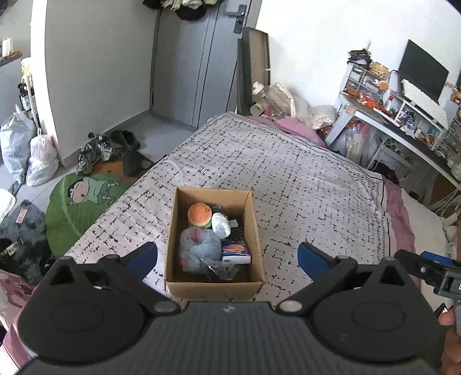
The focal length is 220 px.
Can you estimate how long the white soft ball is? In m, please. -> 0.050 metres
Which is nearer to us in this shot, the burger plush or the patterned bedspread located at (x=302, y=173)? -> the burger plush
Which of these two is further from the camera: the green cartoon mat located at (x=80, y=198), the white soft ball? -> the green cartoon mat
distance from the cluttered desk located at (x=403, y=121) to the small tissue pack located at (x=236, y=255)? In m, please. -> 1.130 metres
